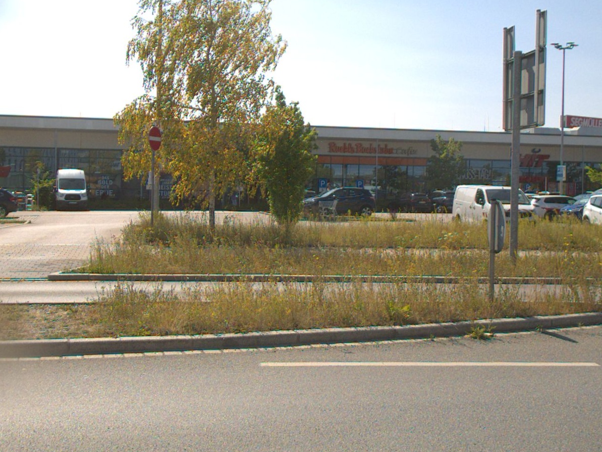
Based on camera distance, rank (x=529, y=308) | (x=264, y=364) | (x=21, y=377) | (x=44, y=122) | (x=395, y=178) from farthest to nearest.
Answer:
(x=395, y=178)
(x=44, y=122)
(x=529, y=308)
(x=264, y=364)
(x=21, y=377)

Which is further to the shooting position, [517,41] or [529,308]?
[517,41]

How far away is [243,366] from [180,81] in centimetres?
1656

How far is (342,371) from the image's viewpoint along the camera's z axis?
22.3ft

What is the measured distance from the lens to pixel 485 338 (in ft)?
27.4

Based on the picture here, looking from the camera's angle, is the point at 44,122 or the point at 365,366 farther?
the point at 44,122

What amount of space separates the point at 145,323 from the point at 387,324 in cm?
245

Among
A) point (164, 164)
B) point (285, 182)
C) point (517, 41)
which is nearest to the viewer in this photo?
point (517, 41)

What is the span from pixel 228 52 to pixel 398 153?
167 ft

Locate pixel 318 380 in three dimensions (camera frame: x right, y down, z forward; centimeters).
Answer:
(14, 118, 661)

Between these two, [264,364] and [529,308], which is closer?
[264,364]

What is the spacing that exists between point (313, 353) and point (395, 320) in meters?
1.38

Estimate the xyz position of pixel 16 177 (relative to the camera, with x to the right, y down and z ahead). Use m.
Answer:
(-22.56, -3.69, 63.73)

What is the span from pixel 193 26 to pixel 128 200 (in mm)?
40583

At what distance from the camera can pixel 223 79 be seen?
70.6 ft

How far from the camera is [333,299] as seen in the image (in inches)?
368

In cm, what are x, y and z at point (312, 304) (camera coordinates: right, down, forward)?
(12, 79, 867)

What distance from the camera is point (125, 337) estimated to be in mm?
7431

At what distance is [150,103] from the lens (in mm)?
21474

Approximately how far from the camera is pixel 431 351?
7.64 m

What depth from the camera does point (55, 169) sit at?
64454 millimetres

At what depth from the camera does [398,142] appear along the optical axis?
72304 millimetres

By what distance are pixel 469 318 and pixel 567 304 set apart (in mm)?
1575
